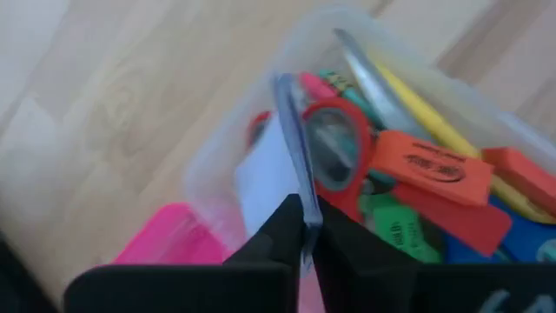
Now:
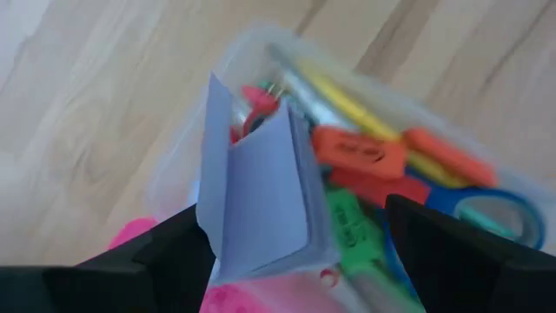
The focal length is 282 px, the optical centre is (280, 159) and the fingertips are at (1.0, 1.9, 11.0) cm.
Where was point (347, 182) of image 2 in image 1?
[412, 199]
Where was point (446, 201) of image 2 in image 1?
[528, 239]
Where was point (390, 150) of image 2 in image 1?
[472, 171]
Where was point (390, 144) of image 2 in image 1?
[473, 164]
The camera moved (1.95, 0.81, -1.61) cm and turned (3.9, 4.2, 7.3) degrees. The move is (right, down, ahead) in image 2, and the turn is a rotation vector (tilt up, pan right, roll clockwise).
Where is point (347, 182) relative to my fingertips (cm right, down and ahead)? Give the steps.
Match in image 1: (412, 199)
Lens distortion: small
Without the rotation = (412, 199) rotated by (-3.9, -4.2, -7.3) degrees = (394, 202)
Disparity in x = 394 - 347 = 47 px
Pixels from centre = 394 - 280 = 114 px
Depth = (focal length * move right - pixels from centre * move ahead) / disparity = (282 * 1.95 - 114 * (-1.61)) / 47 = (549.9 - (-183.54)) / 47 = 733.44 / 47 = 15.6 cm
Right of the camera = (x - centre x) * depth / focal length = (347 - 280) * 15.6 / 282 = 3.7 cm
Down from the camera = (y - centre y) * depth / focal length = (182 - 159) * 15.6 / 282 = 1.3 cm
Offset = (right, down, depth) - fingertips = (3.7, 1.3, 15.6) - (1.0, 1.9, 11.0) = (2.7, -0.6, 4.6) cm
Would the fingertips close on that exact spot? no
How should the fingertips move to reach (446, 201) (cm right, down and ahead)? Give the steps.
Match in image 1: (528, 239)
Lens distortion: small
Without the rotation = (528, 239) rotated by (-3.9, -4.2, -7.3) degrees = (506, 225)
Disparity in x = 506 - 446 = 60 px
Pixels from centre = 506 - 280 = 226 px
Depth = (focal length * move right - pixels from centre * move ahead) / disparity = (282 * 1.95 - 226 * (-1.61)) / 60 = (549.9 - (-363.86)) / 60 = 913.76 / 60 = 15.2 cm
Right of the camera = (x - centre x) * depth / focal length = (446 - 280) * 15.2 / 282 = 8.9 cm
Down from the camera = (y - centre y) * depth / focal length = (201 - 159) * 15.2 / 282 = 2.3 cm
Offset = (right, down, depth) - fingertips = (8.9, 2.3, 15.2) - (1.0, 1.9, 11.0) = (7.9, 0.4, 4.2) cm
Would the fingertips close on that exact spot? no
